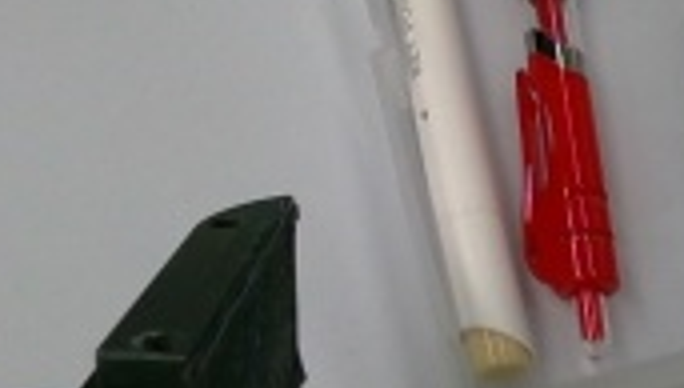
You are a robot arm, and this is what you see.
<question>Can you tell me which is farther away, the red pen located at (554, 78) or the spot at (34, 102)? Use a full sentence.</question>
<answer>Between the red pen located at (554, 78) and the spot at (34, 102), the one lying at greater depth is the spot at (34, 102).</answer>
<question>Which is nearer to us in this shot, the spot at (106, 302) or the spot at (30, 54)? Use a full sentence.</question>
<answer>For the spot at (106, 302) versus the spot at (30, 54), closer to the camera is the spot at (106, 302).</answer>
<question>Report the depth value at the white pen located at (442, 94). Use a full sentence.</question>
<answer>The distance from the camera to the white pen located at (442, 94) is 17.2 cm.</answer>
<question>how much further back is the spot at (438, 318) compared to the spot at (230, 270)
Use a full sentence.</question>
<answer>The front-to-back separation from the spot at (230, 270) back to the spot at (438, 318) is 7.8 cm.</answer>
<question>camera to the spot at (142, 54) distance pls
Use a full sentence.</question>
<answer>The spot at (142, 54) is at a depth of 21.3 cm.</answer>
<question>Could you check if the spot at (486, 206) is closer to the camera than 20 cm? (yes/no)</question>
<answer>yes</answer>
